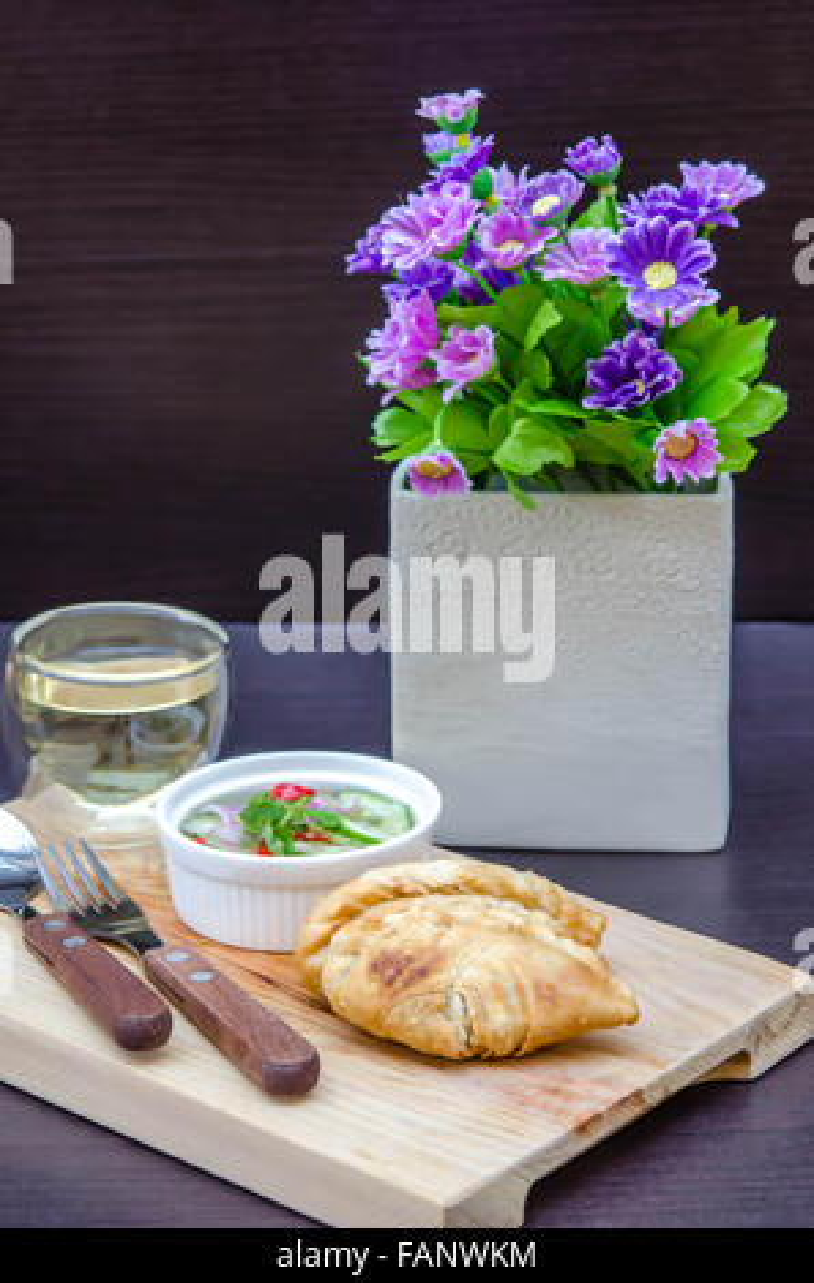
Of the curry puff pastry near x=462, y=959 and the textured white planter near x=599, y=683, the lower depth value goes to the curry puff pastry.
Between the point at x=337, y=214 and the point at x=498, y=724, the one closer to the camera is the point at x=498, y=724.
The distance between the camera and the point at x=146, y=132 comes out to 53.8in.
A string stretched from the curry puff pastry near x=462, y=959 to the fork near x=181, y=973 would measure 3.6in.
